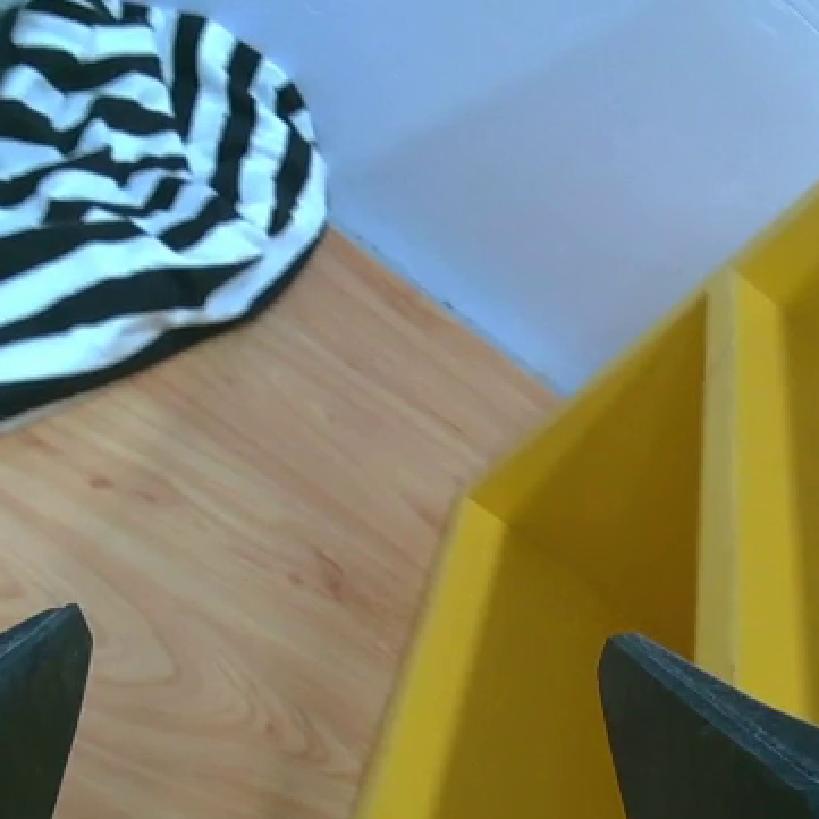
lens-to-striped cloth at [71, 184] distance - 42.6 centimeters
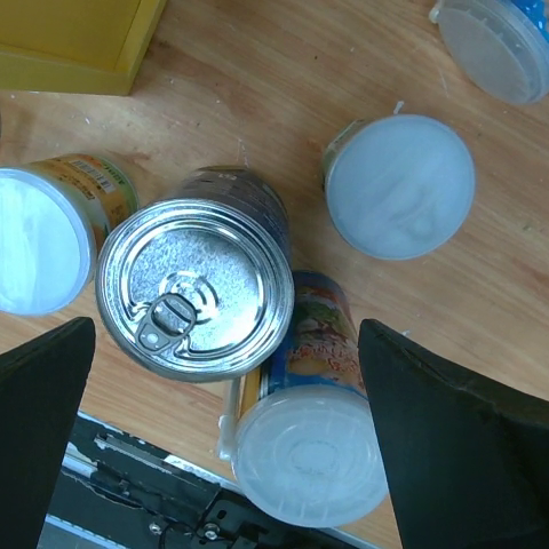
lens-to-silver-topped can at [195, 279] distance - 18.8 centimeters
